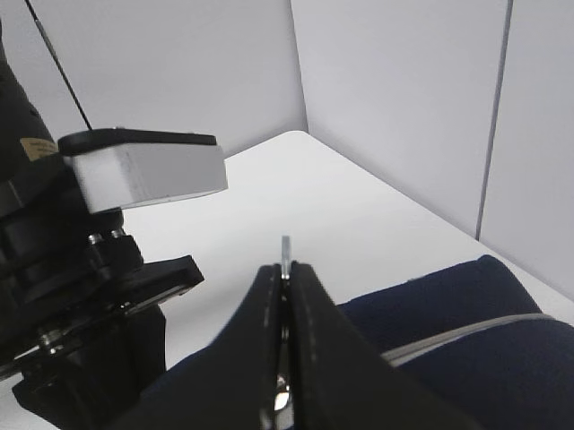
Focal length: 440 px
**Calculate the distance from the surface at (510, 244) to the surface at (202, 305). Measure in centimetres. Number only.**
36.1

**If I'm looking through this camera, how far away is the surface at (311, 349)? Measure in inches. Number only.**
3.0

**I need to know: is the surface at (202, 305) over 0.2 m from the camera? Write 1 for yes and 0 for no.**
1

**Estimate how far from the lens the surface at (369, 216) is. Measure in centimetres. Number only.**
60.3

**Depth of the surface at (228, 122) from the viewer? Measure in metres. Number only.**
0.764

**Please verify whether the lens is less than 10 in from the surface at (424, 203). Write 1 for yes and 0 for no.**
0

